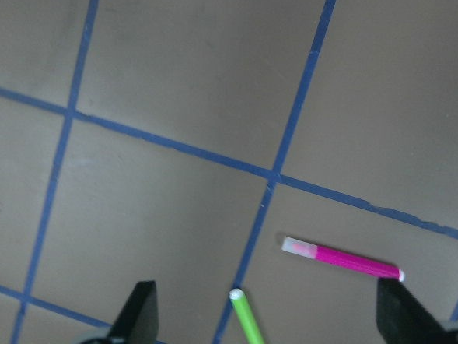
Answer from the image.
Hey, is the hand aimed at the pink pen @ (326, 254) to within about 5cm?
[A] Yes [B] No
B
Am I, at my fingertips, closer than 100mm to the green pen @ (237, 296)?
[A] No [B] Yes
A
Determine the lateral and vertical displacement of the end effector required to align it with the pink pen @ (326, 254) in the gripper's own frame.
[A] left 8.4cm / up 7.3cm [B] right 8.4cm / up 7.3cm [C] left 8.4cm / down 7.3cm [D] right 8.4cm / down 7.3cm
D
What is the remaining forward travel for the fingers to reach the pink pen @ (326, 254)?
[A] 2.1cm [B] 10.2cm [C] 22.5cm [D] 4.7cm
C
